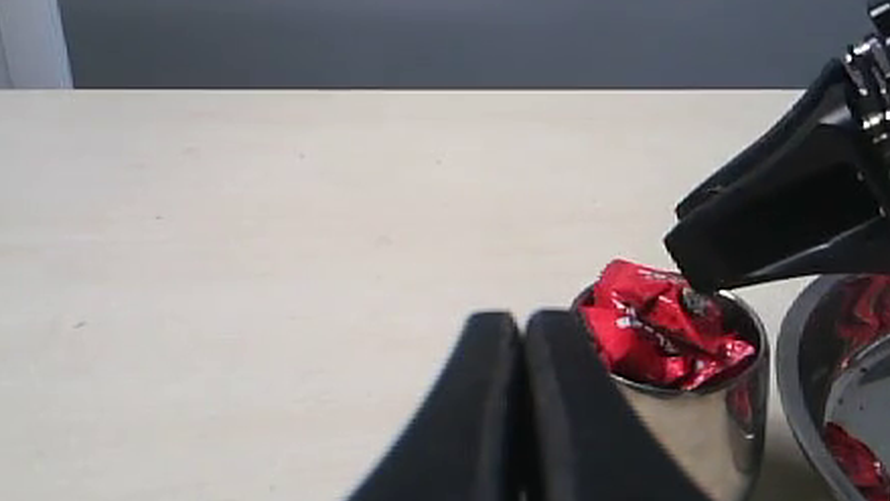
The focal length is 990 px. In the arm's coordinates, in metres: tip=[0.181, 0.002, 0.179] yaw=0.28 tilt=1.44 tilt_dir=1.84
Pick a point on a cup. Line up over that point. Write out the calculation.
Cup: pixel (702, 414)
Spot straight below the gripper: below the picture
Error right in the picture ≈ 0.072 m
Error up in the picture ≈ 0.161 m
Picture right, in the arm's axes = (cos(yaw), sin(yaw)) = (cos(0.28), sin(0.28)) = (0.961, 0.276)
Picture up, in the arm's axes = (-sin(yaw), cos(yaw)) = (-0.276, 0.961)
Move = error right · picture right + error up · picture up = 0.072 · (0.961, 0.276) + 0.161 · (-0.276, 0.961) = (0.025, 0.175) m
New position = tip + move = (0.181, 0.002) + (0.025, 0.175) = (0.206, 0.177) m
Distance to move = √(0.025² + 0.175²) = 0.177 m
Lined up before moving (within 0.02 m)? 0.177 ≥ 0.02, so no
